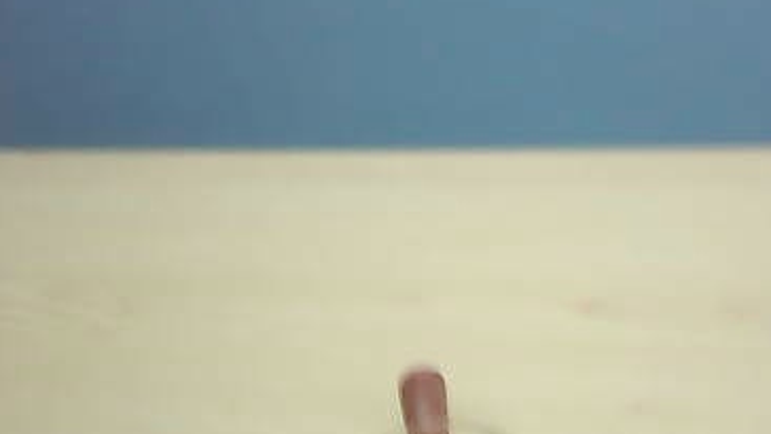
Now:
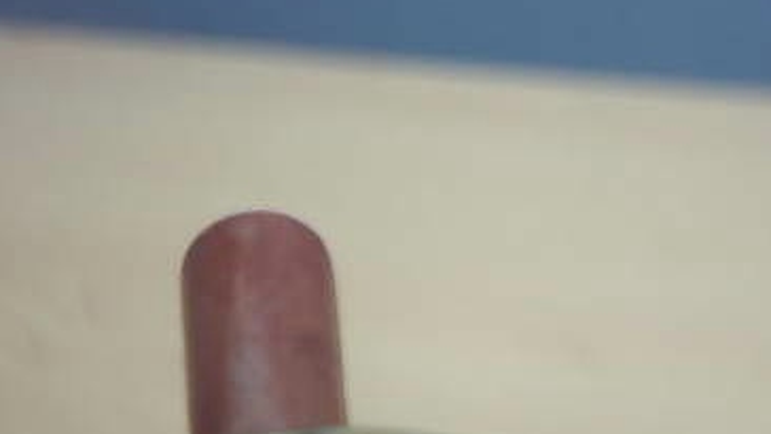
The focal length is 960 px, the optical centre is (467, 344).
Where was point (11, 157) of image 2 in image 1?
[71, 246]
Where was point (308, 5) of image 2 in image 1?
[247, 130]
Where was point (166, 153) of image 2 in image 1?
[169, 234]
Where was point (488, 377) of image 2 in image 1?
[370, 336]
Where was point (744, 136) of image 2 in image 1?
[523, 192]
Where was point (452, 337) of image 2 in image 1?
[350, 318]
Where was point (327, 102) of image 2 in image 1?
[266, 193]
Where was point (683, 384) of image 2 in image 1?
[472, 328]
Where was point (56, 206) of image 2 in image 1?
[108, 272]
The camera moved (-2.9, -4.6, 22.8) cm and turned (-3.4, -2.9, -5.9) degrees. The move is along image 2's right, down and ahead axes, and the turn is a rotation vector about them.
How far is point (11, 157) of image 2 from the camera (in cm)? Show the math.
In image 1: (71, 246)
Lens distortion: small
Without the rotation = (71, 246) rotated by (3.4, 2.9, 5.9) degrees = (138, 153)
Shift in x = 138 - 11 = 127 px
Pixels from centre = 138 - 467 = -329 px
Depth = (focal length * move right - pixels from centre * move ahead) / shift = (960 * (-2.9) - (-329) * 22.8) / 127 = (-2784 - (-7501.2)) / 127 = 4717.2 / 127 = 37.1 cm
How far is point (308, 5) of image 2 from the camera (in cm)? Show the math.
In image 1: (247, 130)
Lens distortion: small
Without the rotation = (247, 130) rotated by (3.4, 2.9, 5.9) degrees = (321, 53)
Shift in y = 53 - 5 = 48 px
Pixels from centre = 53 - 344 = -291 px
Depth = (focal length * move down - pixels from centre * move ahead) / shift = (960 * (-4.6) - (-291) * 22.8) / 48 = (-4416 - (-6634.8)) / 48 = 2218.8 / 48 = 46.2 cm
